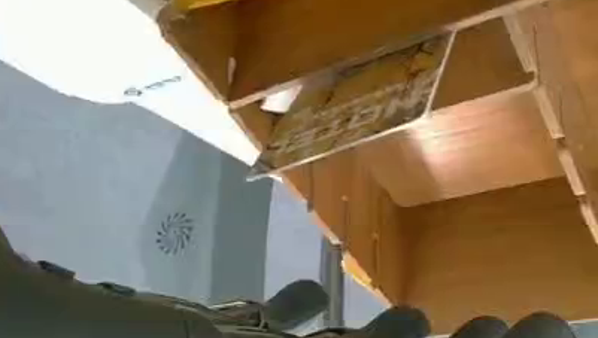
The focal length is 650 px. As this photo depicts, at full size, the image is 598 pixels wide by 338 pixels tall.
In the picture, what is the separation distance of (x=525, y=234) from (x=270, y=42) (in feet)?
0.43

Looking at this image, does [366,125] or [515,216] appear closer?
[366,125]

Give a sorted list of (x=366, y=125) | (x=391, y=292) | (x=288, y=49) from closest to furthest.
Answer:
(x=366, y=125)
(x=288, y=49)
(x=391, y=292)

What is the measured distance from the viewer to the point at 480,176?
0.27 m

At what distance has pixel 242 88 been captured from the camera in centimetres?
21.4

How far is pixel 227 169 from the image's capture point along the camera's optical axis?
4.545ft

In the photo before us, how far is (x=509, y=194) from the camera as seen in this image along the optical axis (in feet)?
0.88

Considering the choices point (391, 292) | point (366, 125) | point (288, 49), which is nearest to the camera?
point (366, 125)

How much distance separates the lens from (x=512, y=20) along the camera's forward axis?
16.6 cm

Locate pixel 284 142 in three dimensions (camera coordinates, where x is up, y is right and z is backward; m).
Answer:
(0.007, -0.003, -0.180)

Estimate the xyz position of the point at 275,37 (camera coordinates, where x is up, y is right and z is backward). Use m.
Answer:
(0.043, -0.007, -0.215)

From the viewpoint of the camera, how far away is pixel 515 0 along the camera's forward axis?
0.522 feet

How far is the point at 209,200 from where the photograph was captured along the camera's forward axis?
4.420ft

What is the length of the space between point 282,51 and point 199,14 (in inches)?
1.18

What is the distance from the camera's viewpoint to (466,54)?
0.632ft

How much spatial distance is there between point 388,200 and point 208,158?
1.13 metres

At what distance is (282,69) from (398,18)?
0.04m

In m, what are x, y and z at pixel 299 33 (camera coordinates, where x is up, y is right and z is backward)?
(0.043, 0.001, -0.208)

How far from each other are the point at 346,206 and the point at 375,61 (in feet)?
0.28

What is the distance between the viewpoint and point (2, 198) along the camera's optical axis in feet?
8.62

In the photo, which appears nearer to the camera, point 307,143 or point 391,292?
point 307,143

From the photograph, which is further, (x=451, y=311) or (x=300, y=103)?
(x=451, y=311)

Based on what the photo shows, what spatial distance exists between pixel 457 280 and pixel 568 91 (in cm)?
9.9
